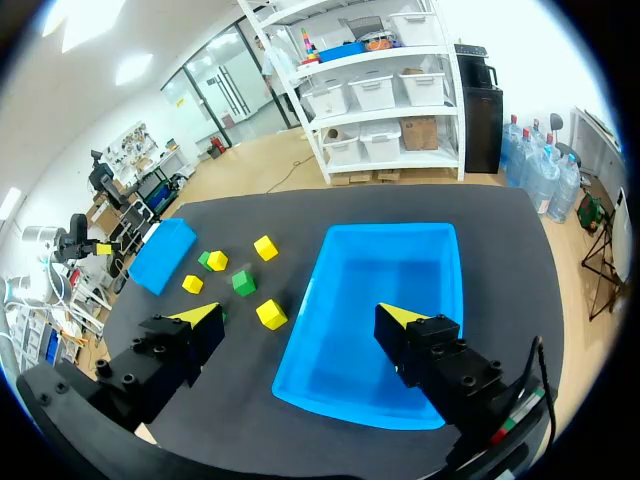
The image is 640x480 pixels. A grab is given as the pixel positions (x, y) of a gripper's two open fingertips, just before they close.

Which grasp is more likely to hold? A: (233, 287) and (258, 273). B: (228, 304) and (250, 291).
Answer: A

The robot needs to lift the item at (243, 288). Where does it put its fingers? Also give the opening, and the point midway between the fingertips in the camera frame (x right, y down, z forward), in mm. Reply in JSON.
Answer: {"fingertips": [[233, 297], [258, 270]], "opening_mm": 70, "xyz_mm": [-114, 93, 371]}

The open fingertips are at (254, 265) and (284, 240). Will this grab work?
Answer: Yes

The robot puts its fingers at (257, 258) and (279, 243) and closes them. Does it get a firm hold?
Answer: Yes

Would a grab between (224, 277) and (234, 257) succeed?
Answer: No

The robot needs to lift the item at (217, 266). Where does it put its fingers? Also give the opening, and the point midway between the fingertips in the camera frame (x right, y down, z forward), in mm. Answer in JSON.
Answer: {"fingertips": [[206, 278], [223, 250]], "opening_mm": 80, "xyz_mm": [-212, 71, 448]}

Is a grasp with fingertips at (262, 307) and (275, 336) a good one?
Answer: Yes

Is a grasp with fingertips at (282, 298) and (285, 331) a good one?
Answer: Yes

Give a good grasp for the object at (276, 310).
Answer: [[261, 326], [288, 307]]

